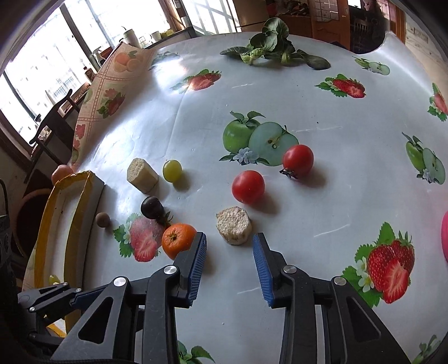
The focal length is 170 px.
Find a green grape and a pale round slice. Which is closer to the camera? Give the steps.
Green grape: pixel (171, 170), depth: about 18.8 cm
Pale round slice: pixel (234, 225), depth: about 14.2 cm
Comparison: 14.2 < 18.8
Answer: pale round slice
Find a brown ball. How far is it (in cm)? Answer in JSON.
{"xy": [103, 220], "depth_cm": 18.6}
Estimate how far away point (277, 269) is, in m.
0.079
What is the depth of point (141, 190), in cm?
20.1
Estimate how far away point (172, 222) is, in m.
0.176
